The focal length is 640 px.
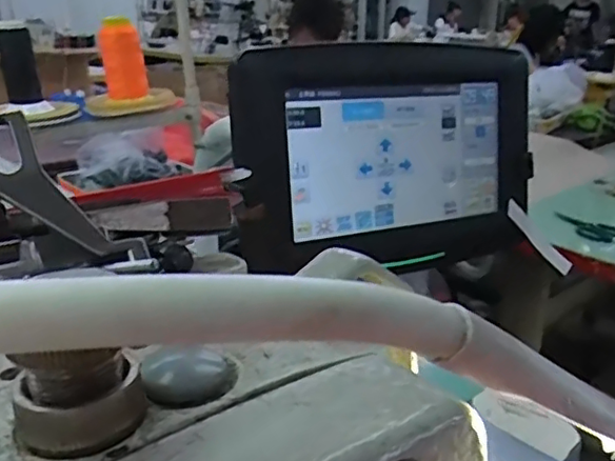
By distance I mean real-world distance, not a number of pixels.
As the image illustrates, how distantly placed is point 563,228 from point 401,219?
3.272 ft

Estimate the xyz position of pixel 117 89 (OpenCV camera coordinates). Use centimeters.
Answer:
(-26.0, -19.3, 88.9)

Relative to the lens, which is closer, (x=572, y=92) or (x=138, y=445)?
(x=138, y=445)

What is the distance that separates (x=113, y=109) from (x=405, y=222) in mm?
594

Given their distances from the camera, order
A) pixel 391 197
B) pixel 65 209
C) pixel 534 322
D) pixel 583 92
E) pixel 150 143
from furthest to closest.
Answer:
pixel 583 92
pixel 534 322
pixel 150 143
pixel 391 197
pixel 65 209

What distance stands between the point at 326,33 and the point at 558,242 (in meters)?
1.053

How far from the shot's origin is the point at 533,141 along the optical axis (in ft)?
5.734

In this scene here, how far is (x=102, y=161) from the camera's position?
1.201 metres

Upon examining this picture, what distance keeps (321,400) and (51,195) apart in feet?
0.203

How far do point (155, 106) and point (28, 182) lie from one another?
0.787 meters

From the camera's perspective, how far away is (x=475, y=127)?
1.329 ft

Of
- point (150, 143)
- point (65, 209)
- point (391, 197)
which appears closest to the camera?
point (65, 209)

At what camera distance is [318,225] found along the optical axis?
0.368 meters

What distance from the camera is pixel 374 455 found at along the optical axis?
0.091 m

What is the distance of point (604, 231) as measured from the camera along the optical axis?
4.003ft

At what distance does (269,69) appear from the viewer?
1.116 ft

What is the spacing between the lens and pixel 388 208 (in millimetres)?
384

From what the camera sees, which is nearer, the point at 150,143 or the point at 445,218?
the point at 445,218

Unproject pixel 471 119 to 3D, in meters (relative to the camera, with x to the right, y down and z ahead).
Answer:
(0.105, -0.071, 0.402)

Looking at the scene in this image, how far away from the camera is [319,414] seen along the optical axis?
0.098 metres

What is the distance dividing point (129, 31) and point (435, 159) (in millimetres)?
604

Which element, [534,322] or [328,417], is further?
[534,322]

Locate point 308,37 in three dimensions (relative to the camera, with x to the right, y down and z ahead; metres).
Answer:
(0.002, -0.595, 1.960)
